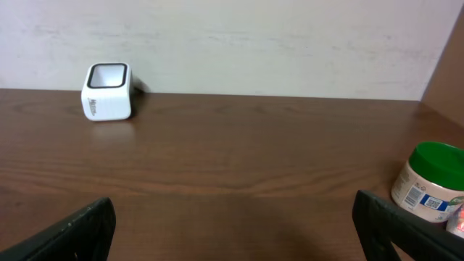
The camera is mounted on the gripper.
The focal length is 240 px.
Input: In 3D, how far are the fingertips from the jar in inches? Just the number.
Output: 11.3
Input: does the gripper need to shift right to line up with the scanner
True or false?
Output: False.
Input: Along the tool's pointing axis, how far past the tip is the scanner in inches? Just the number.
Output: 14.3
